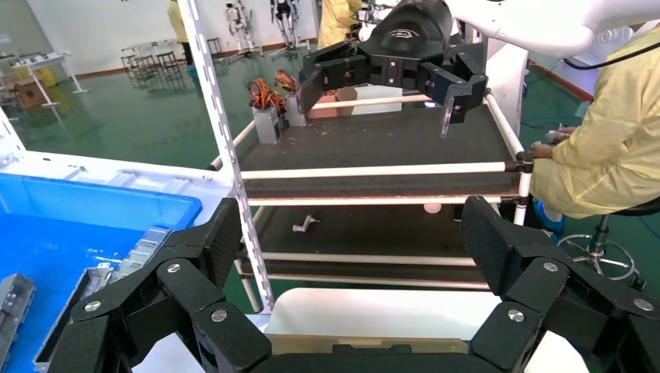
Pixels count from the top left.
How much distance separates the camera from the spot at pixel 381,270? 1.37 m
Along the viewing direction, how far away is the spot at pixel 230,245? 0.14 m
Distance between the spot at pixel 376,120 and the spot at pixel 230,245 please 1.55 m
quick q: the spot at pixel 402,156 farther from cam than the spot at pixel 249,10? No
